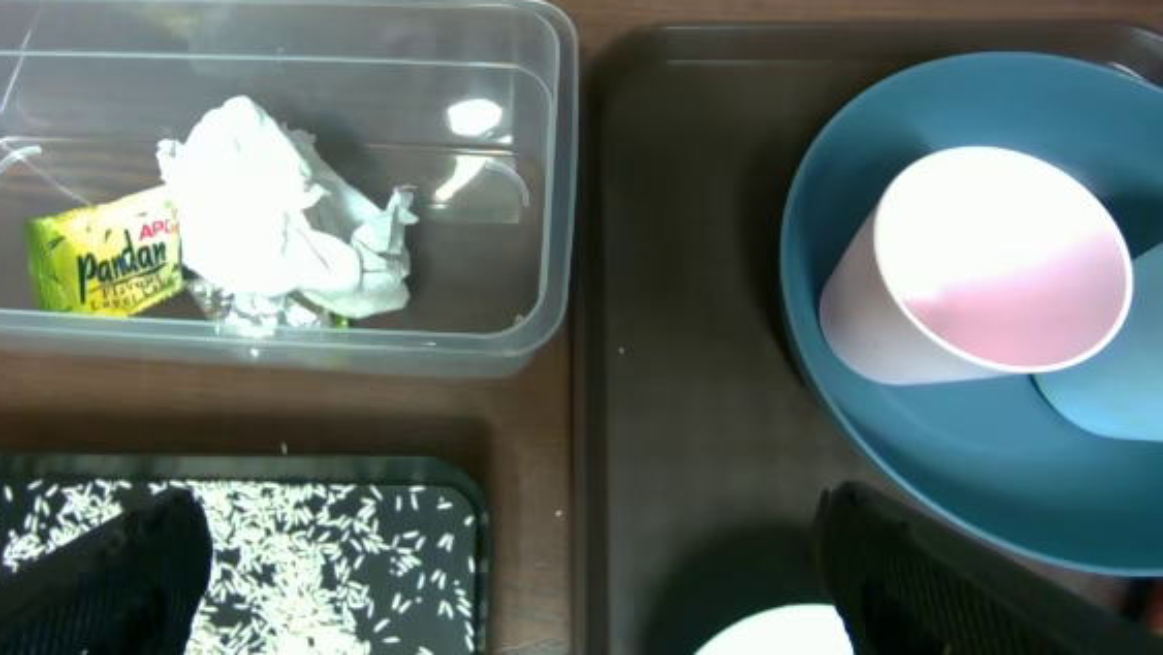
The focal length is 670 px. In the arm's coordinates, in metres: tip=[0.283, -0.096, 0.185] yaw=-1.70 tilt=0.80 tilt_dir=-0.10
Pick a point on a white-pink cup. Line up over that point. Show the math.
White-pink cup: at (978, 292)
Where the gripper would land: (517, 521)
Error right in the image ~ 0.181 m
Error up in the image ~ 0.085 m
Image right, in the arm's axes = (cos(yaw), sin(yaw)) = (cos(-1.70), sin(-1.70)) = (-0.129, -0.992)
Image up, in the arm's axes = (-sin(yaw), cos(yaw)) = (0.992, -0.129)
Move = error right * image right + error up * image up = 0.181 * (-0.129, -0.992) + 0.085 * (0.992, -0.129) = (0.061, -0.191) m
Target = tip + move = (0.283, -0.096) + (0.061, -0.191) = (0.344, -0.287) m
Distance to move = sqrt(0.061**2 + (-0.191)**2) = 0.201 m
Lined up to begin with (within 0.02 m)? 0.201 >= 0.02, so no
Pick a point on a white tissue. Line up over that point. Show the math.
White tissue: at (284, 232)
Where the gripper would land: (517, 521)
Error right in the image ~ -0.088 m
Error up in the image ~ 0.102 m
Image right, in the arm's axes = (cos(yaw), sin(yaw)) = (cos(-1.70), sin(-1.70)) = (-0.129, -0.992)
Image up, in the arm's axes = (-sin(yaw), cos(yaw)) = (0.992, -0.129)
Move = error right * image right + error up * image up = -0.088 * (-0.129, -0.992) + 0.102 * (0.992, -0.129) = (0.113, 0.074) m
Target = tip + move = (0.283, -0.096) + (0.113, 0.074) = (0.396, -0.022) m
Distance to move = sqrt(0.113**2 + 0.074**2) = 0.135 m
Lined up to begin with (within 0.02 m)? 0.135 >= 0.02, so no
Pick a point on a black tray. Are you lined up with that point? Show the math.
Black tray: at (711, 447)
Where the gripper would land: (517, 521)
Error right in the image ~ 0.082 m
Error up in the image ~ 0.030 m
Image right, in the arm's axes = (cos(yaw), sin(yaw)) = (cos(-1.70), sin(-1.70)) = (-0.129, -0.992)
Image up, in the arm's axes = (-sin(yaw), cos(yaw)) = (0.992, -0.129)
Move = error right * image right + error up * image up = 0.082 * (-0.129, -0.992) + 0.030 * (0.992, -0.129) = (0.019, -0.085) m
Target = tip + move = (0.283, -0.096) + (0.019, -0.085) = (0.302, -0.181) m
Distance to move = sqrt(0.019**2 + (-0.085)**2) = 0.087 m
Lined up (within 0.02 m)? 0.087 >= 0.02, so no
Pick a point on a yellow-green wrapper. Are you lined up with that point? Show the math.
Yellow-green wrapper: at (104, 248)
Where the gripper would land: (517, 521)
Error right in the image ~ -0.190 m
Error up in the image ~ 0.115 m
Image right, in the arm's axes = (cos(yaw), sin(yaw)) = (cos(-1.70), sin(-1.70)) = (-0.129, -0.992)
Image up, in the arm's axes = (-sin(yaw), cos(yaw)) = (0.992, -0.129)
Move = error right * image right + error up * image up = -0.190 * (-0.129, -0.992) + 0.115 * (0.992, -0.129) = (0.139, 0.174) m
Target = tip + move = (0.283, -0.096) + (0.139, 0.174) = (0.422, 0.078) m
Distance to move = sqrt(0.139**2 + 0.174**2) = 0.223 m
Lined up (within 0.02 m)? 0.223 >= 0.02, so no
